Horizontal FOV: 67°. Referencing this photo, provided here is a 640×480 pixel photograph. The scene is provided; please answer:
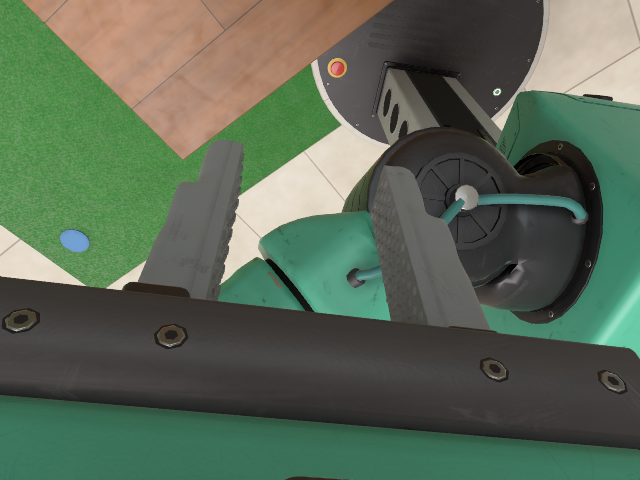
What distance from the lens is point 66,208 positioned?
1678mm

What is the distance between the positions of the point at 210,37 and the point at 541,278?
513 millimetres

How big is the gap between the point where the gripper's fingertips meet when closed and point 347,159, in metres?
1.493

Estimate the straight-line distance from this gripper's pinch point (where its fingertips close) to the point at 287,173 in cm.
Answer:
150.6

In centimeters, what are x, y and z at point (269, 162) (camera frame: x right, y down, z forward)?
(-16.9, -25.9, 161.6)

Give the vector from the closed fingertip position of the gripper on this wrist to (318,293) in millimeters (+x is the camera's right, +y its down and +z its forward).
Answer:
(2, 51, 115)

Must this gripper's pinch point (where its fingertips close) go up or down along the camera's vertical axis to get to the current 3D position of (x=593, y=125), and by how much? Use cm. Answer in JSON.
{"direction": "up", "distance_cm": 6.4}

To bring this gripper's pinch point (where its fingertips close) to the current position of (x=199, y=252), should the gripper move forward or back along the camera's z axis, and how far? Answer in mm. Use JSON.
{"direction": "back", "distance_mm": 57}

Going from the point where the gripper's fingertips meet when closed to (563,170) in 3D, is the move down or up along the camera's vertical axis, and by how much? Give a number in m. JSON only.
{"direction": "up", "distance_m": 0.026}

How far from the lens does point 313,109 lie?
1.516 meters

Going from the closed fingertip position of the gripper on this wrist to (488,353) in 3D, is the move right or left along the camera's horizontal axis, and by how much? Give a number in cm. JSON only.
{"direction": "right", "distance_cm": 3.1}

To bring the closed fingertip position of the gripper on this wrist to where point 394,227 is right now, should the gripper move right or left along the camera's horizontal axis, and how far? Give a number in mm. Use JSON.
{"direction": "right", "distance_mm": 24}

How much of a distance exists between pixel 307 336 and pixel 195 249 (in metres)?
0.042

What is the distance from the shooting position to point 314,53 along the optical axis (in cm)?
64.7

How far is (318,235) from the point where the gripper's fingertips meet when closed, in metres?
0.132

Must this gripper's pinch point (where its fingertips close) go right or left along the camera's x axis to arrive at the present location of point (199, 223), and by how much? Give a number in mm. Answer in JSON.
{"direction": "left", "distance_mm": 25}

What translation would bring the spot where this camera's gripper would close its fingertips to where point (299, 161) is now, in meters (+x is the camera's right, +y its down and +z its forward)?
(-0.066, -0.243, 1.463)

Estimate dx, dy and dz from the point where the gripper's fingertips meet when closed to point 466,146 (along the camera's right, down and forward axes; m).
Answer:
(0.096, -0.038, 0.141)

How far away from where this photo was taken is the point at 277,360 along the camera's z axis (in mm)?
71

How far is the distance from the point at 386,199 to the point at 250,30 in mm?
554
